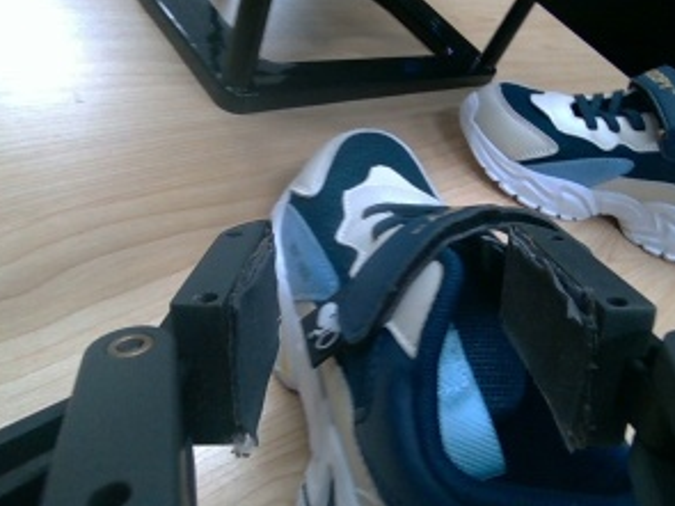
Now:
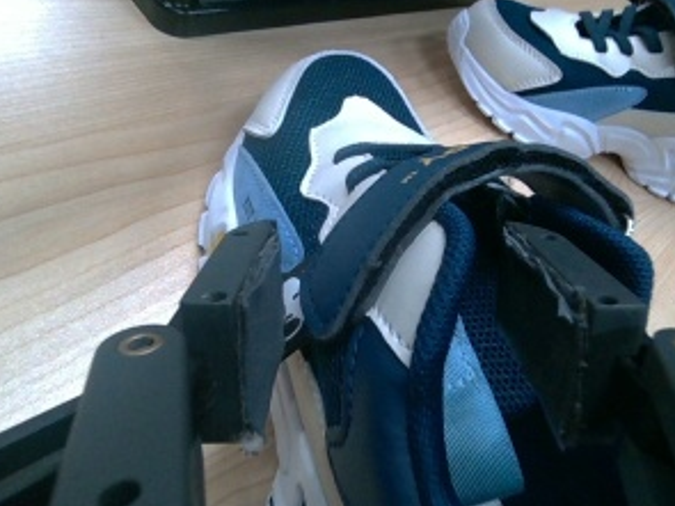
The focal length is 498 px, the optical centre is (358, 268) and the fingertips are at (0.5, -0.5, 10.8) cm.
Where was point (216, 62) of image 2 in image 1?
[266, 134]
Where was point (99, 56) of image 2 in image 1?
[174, 129]
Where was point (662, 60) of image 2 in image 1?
[645, 137]
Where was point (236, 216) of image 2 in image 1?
[283, 257]
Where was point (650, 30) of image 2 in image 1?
[634, 112]
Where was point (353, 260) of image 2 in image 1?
[376, 287]
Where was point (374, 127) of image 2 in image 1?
[394, 190]
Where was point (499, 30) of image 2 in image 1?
[503, 110]
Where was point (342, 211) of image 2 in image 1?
[368, 254]
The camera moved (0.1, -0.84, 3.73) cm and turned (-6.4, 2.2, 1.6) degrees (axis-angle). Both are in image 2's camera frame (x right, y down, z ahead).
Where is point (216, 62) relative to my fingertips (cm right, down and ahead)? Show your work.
Match in image 1: (266, 134)
Lens distortion: small, but the shift is too small to rely on once the turn is undone
Depth: about 23.0 cm
Right of the camera = (x - centre x) * depth / focal length = (216 - 358) * 23.0 / 498 = -6.6 cm
Down from the camera = (y - centre y) * depth / focal length = (62 - 268) * 23.0 / 498 = -9.5 cm
Offset = (right, down, depth) - fingertips = (-6.6, -9.5, 23.0) - (0.5, -0.5, 10.8) = (-7.1, -9.0, 12.2) cm
Between the fingers? no
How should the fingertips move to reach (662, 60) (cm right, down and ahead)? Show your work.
Match in image 1: (645, 137)
Lens distortion: small
Corrected for the turn = (645, 137) rotated by (6.4, -2.2, -1.6) degrees = (626, 71)
Disparity in x = 626 - 662 = -36 px
Pixels from centre = 626 - 358 = 268 px
Depth = (focal length * move right - pixels from centre * move ahead) / disparity = (498 * 0.1 - 268 * 3.73) / (-36) = (49.8 - 999.64) / (-36) = -949.84 / (-36) = 26.4 cm
Right of the camera: about 16.3 cm
Down from the camera: about -11.1 cm
Offset = (right, down, depth) - fingertips = (16.3, -11.1, 26.4) - (0.5, -0.5, 10.8) = (15.8, -10.6, 15.6) cm
Between the fingers? no
